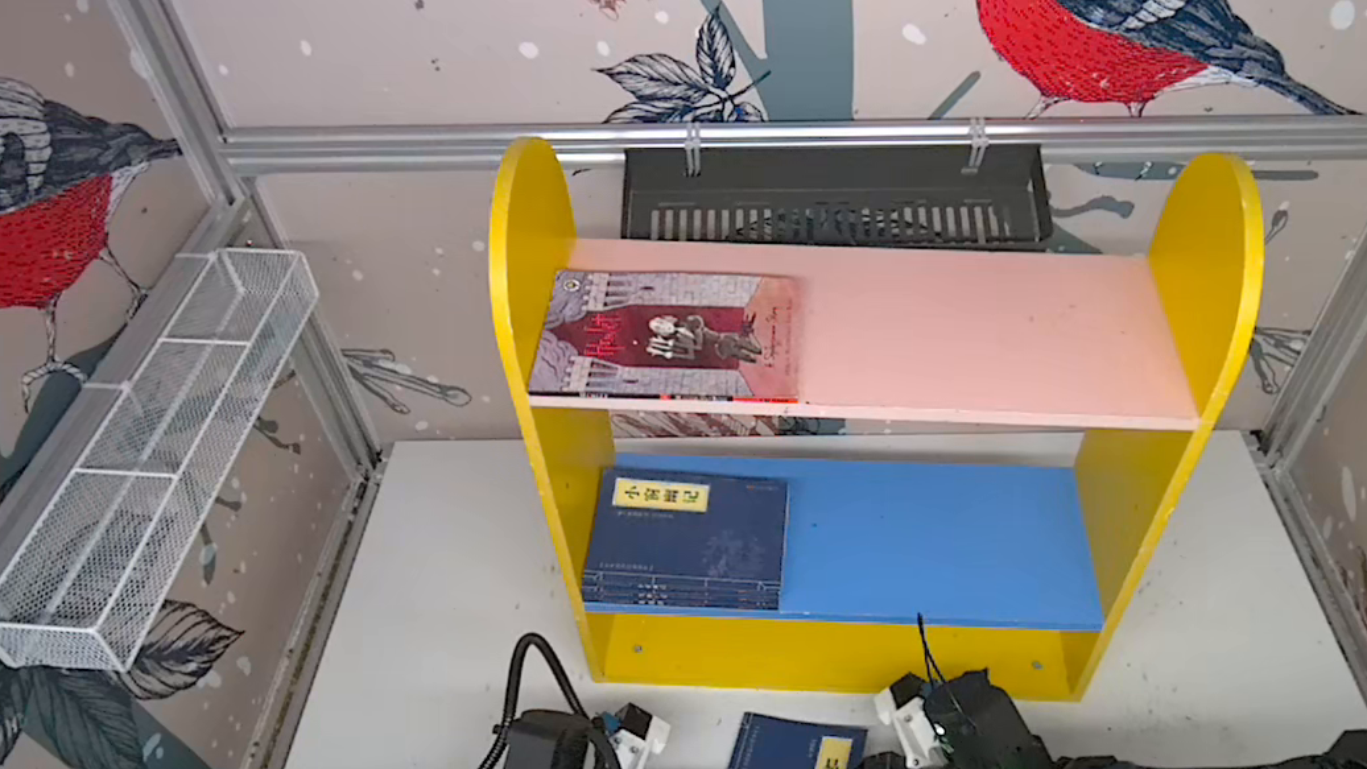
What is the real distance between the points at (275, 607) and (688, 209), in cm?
67.0
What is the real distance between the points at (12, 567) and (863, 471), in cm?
71.4
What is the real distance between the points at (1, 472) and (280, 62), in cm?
45.5
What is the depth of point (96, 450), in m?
0.736
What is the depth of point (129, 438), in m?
0.788
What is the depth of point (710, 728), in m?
0.976
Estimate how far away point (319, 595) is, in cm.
115.0
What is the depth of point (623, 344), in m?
0.726
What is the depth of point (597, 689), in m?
1.001
